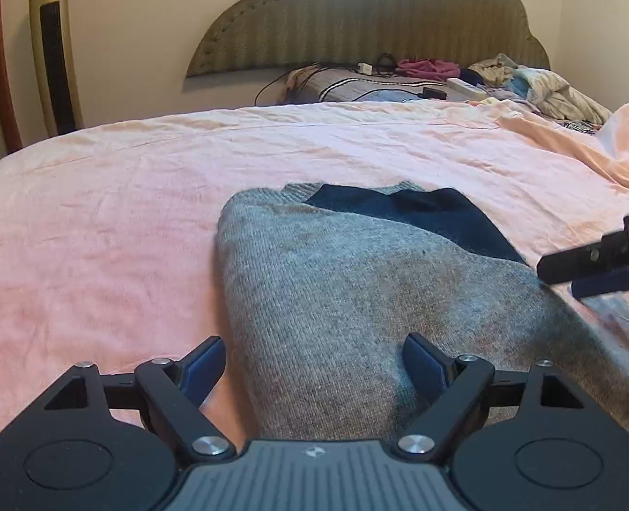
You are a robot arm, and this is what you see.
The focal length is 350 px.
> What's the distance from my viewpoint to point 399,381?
~12.5 cm
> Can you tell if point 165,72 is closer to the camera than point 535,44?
yes
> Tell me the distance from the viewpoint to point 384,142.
~44.8 cm
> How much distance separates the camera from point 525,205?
~32.2 cm
